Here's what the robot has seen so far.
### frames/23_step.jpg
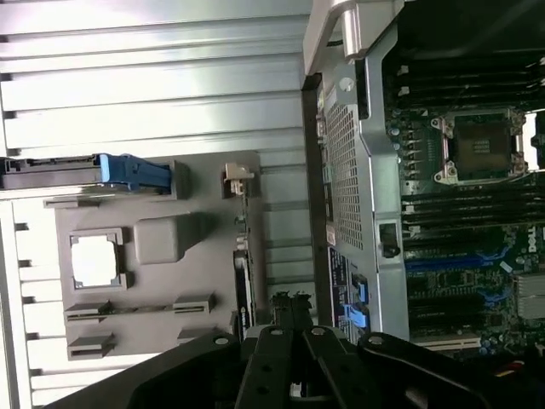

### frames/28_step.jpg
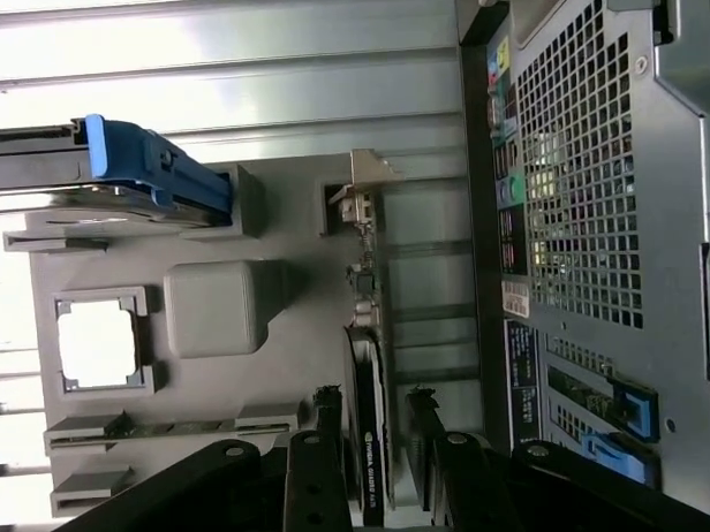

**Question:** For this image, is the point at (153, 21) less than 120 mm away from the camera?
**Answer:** no

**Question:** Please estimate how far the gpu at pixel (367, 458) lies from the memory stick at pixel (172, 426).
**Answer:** roughly 131 mm

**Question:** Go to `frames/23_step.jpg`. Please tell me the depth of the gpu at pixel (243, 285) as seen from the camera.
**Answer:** roughly 281 mm

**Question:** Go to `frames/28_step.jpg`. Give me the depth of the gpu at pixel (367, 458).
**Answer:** roughly 204 mm

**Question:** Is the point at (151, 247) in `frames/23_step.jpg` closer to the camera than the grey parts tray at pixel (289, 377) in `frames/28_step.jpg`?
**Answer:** yes

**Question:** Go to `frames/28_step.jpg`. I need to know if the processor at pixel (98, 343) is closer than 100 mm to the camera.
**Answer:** no

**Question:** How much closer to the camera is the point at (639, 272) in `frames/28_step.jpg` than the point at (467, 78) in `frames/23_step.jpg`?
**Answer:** 197 mm

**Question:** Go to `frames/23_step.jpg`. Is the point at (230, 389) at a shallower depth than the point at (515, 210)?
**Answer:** yes

